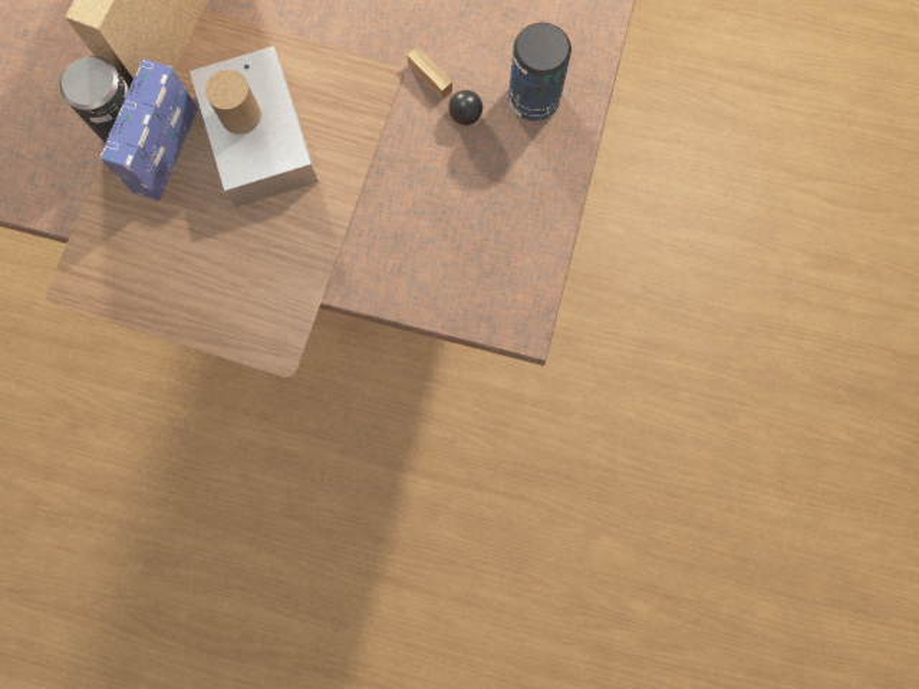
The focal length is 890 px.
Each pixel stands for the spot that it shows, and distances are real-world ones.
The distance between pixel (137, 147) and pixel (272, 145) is 151mm.
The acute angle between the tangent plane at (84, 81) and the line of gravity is 90 deg.
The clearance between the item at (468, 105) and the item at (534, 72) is 36mm.
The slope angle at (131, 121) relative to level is 0 deg.
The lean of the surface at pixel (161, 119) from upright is 0 deg.
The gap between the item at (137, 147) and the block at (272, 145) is 10mm.
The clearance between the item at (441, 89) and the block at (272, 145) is 154mm.
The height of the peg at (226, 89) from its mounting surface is 64mm.
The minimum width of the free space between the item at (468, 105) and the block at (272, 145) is 180mm.
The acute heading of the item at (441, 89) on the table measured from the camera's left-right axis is 48 deg.
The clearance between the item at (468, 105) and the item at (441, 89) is 14mm.
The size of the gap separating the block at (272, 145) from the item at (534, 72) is 258mm.
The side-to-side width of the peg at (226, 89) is 49mm.
